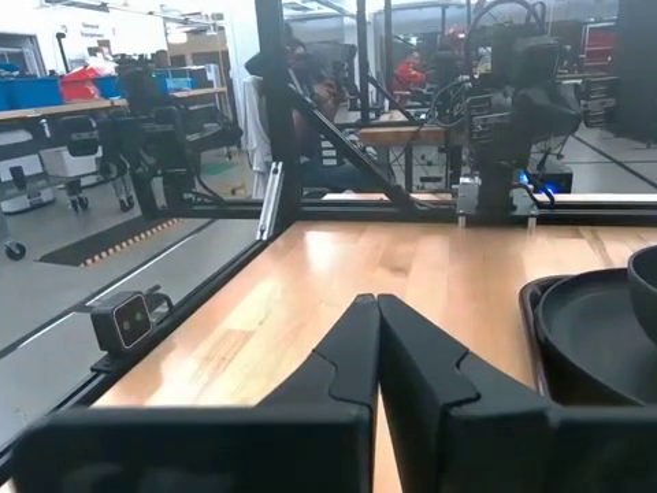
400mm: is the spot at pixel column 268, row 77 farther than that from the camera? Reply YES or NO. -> YES
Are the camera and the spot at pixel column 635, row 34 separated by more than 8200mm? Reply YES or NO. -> NO
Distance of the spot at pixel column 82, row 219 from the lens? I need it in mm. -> 4174
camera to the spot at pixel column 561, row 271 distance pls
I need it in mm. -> 542
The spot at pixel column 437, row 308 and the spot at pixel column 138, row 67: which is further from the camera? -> spot at pixel column 138, row 67
